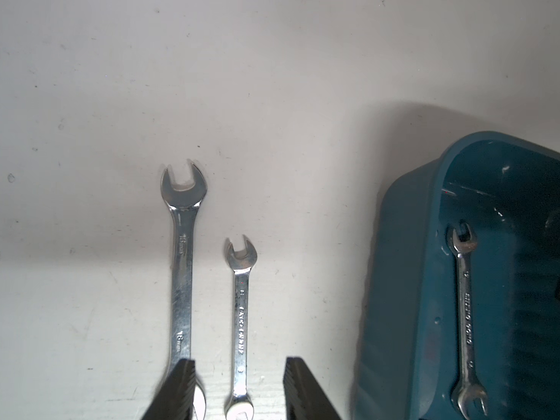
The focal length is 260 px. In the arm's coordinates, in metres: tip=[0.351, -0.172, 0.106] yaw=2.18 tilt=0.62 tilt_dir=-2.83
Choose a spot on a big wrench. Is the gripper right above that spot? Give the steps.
Big wrench: pixel (468, 392)
Going straight down, the gripper lands at: (216, 312)
Error right in the picture ≈ 0.208 m
Error up in the picture ≈ -0.067 m
Picture right, in the arm's axes = (cos(yaw), sin(yaw)) = (cos(2.18), sin(2.18)) = (-0.572, 0.820)
Picture up, in the arm's axes = (-sin(yaw), cos(yaw)) = (-0.820, -0.572)
Move = error right * picture right + error up * picture up = 0.208 * (-0.572, 0.820) + (-0.067) * (-0.820, -0.572) = (-0.064, 0.209) m
New position = tip + move = (0.351, -0.172) + (-0.064, 0.209) = (0.287, 0.037) m
Length of the move = sqrt((-0.064)^2 + 0.209^2) = 0.219 m
Lined up (within 0.02 m)? 0.219 >= 0.02, so no
